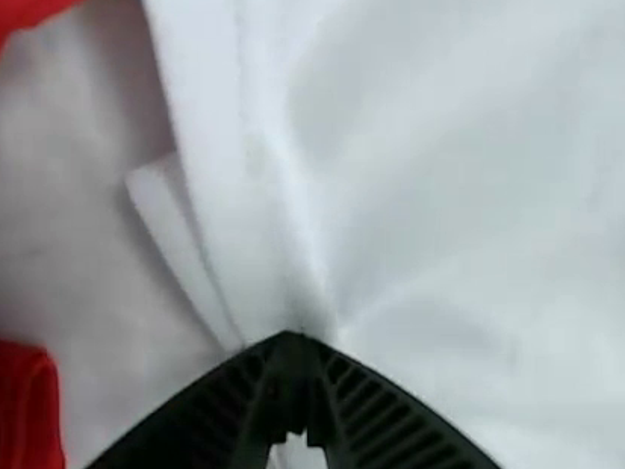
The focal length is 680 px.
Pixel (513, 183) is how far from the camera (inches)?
4.5 inches
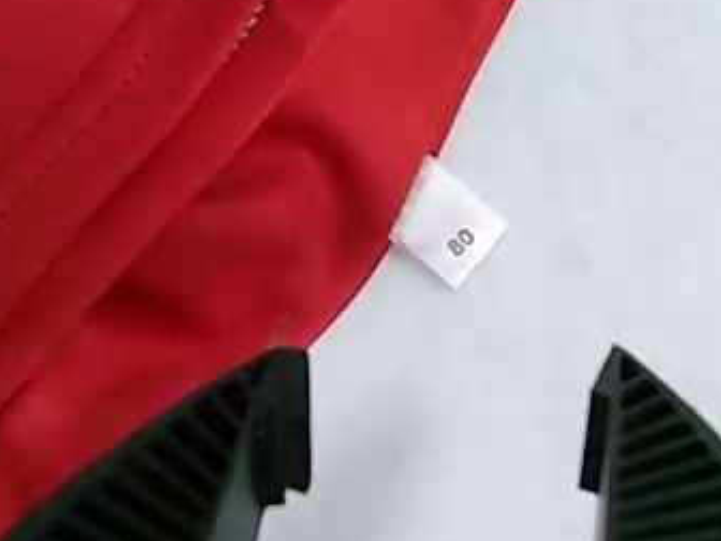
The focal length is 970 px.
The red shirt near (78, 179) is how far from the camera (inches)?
5.9 inches
